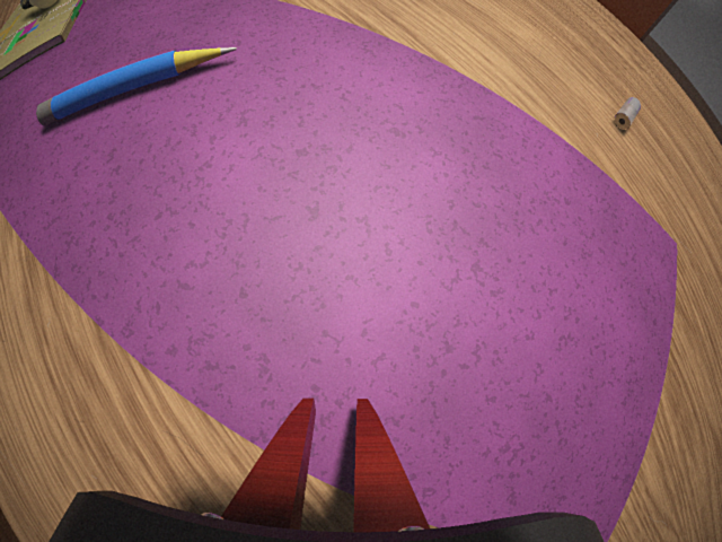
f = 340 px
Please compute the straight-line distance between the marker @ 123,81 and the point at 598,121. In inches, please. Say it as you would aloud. twelve inches
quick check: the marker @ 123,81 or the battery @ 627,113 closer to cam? the marker
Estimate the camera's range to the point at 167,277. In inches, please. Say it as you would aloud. four inches
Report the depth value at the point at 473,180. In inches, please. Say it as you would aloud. six inches
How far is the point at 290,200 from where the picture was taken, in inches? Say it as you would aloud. five inches
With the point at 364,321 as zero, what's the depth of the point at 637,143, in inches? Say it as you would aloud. three inches
